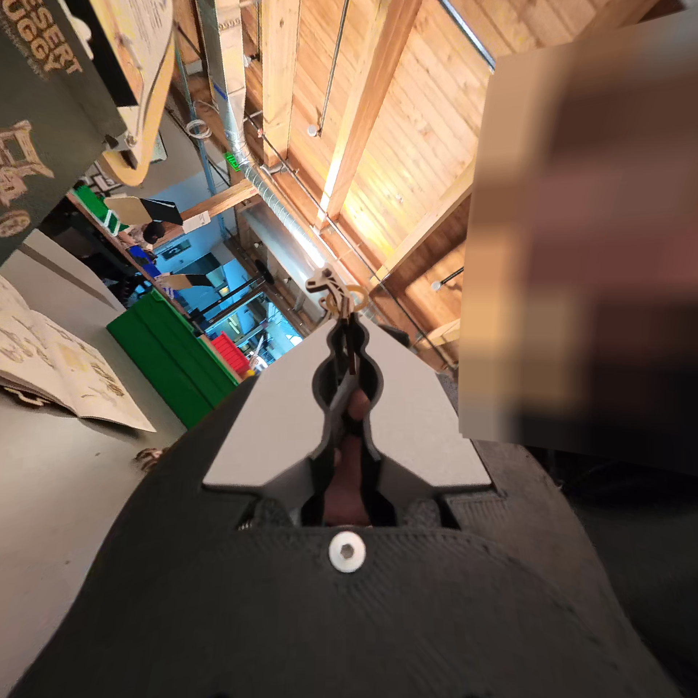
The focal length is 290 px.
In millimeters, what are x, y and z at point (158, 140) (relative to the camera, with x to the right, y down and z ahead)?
(-954, -1045, 1465)

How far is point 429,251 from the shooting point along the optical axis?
145.50 inches

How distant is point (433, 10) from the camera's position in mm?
2159

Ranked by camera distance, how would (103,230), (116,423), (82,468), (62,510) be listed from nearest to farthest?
(62,510), (82,468), (116,423), (103,230)

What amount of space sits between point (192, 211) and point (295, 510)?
522.6 centimetres

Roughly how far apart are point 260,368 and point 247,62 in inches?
151.53

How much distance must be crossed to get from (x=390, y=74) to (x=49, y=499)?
3.586 meters

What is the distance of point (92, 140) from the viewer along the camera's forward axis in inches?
7.77

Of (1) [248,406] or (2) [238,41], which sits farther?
(2) [238,41]

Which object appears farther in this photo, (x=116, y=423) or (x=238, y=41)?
(x=238, y=41)

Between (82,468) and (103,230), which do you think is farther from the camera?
(103,230)

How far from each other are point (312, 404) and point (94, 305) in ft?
2.189

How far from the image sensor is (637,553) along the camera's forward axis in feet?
0.538

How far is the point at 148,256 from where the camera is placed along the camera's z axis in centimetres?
304.4

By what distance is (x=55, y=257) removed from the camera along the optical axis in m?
0.570

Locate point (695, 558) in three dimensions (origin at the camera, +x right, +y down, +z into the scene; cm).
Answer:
(17.3, 10.5, 14.6)

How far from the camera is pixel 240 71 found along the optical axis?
3.276 meters

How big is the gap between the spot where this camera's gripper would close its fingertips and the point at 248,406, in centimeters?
8.1

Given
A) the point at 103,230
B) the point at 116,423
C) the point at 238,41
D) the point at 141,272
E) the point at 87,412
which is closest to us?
the point at 87,412

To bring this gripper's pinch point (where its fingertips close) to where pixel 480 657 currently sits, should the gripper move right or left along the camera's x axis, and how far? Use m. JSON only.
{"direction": "right", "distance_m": 0.017}

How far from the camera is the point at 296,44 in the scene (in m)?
3.240

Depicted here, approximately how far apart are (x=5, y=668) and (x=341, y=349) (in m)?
0.165

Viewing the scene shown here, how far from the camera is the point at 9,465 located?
16.2 cm

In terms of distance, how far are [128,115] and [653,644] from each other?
1.649 feet

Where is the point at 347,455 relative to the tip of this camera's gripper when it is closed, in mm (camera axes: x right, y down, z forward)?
(-2, 99, 79)

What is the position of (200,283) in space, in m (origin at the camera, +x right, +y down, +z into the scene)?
(-1.840, -0.813, 3.628)

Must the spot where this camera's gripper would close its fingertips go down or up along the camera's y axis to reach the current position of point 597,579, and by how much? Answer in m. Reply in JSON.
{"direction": "down", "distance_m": 0.054}
